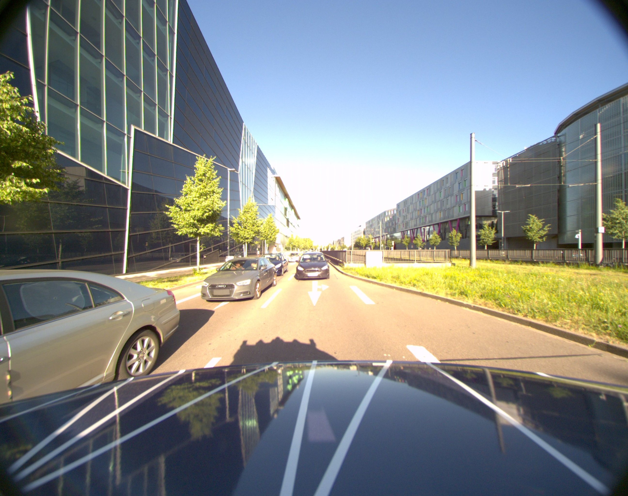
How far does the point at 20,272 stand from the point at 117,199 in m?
5.91

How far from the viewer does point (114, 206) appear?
12957mm

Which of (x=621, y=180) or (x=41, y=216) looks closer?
(x=41, y=216)

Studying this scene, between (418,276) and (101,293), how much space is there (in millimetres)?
11891

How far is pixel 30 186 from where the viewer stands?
5567 millimetres

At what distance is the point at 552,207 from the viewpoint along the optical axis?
148 feet

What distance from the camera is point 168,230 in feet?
57.3

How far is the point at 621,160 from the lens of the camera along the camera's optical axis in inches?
1270

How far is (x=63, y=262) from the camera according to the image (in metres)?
10.3

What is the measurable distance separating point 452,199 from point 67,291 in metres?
88.9

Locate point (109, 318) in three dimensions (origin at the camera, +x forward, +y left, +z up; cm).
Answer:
(252, 235, -77)

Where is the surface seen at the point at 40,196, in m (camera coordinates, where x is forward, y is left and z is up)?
(5.24, 6.53, 1.28)

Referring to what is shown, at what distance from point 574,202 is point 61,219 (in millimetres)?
64101

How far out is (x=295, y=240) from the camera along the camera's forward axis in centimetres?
6671

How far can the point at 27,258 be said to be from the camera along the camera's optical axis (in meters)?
9.05

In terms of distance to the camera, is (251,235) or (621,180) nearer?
(251,235)

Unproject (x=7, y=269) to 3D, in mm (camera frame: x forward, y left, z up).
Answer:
(8485, 11822, -742)

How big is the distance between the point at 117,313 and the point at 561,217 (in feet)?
206

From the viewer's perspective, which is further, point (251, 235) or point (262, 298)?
point (251, 235)

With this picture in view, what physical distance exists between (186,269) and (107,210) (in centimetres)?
735

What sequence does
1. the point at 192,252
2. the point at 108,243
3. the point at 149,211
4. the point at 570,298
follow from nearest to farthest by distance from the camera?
the point at 570,298, the point at 108,243, the point at 149,211, the point at 192,252

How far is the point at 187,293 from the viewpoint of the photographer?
9.78m

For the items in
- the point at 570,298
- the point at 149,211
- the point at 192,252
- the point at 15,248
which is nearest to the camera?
the point at 570,298
